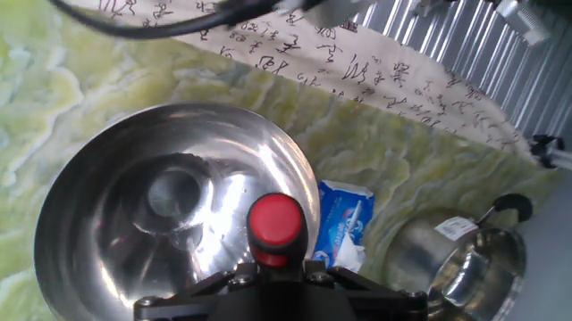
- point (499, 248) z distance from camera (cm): 72
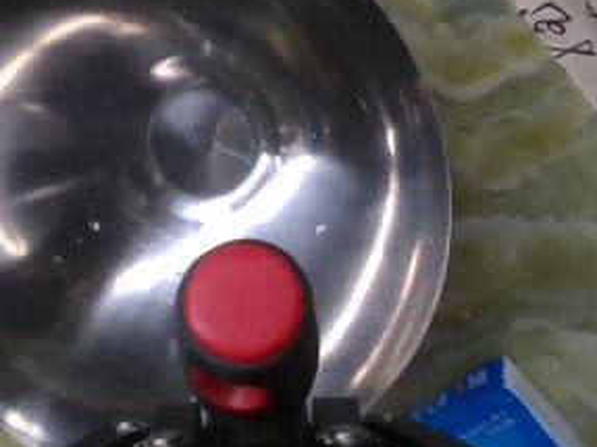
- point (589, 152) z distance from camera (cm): 53
